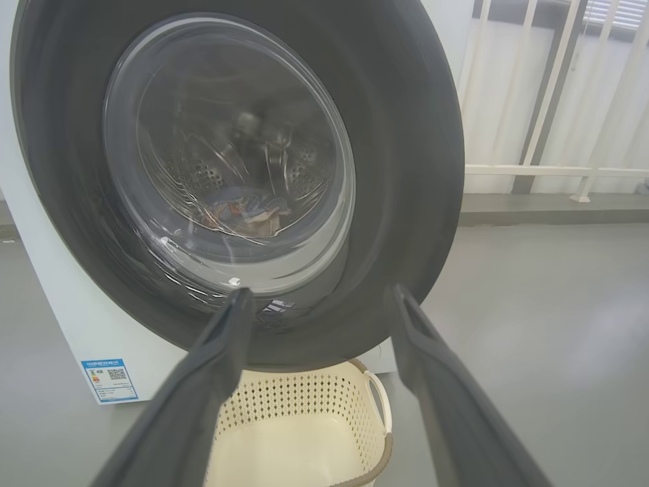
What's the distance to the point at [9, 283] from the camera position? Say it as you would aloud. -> ninety-one centimetres
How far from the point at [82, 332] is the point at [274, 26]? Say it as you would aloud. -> fifty-two centimetres
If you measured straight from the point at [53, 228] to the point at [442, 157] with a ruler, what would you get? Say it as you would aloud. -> forty-seven centimetres
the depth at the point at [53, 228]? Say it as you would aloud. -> forty-two centimetres
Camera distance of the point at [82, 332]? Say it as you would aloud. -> fifty centimetres
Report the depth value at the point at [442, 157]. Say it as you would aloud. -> twenty-five centimetres
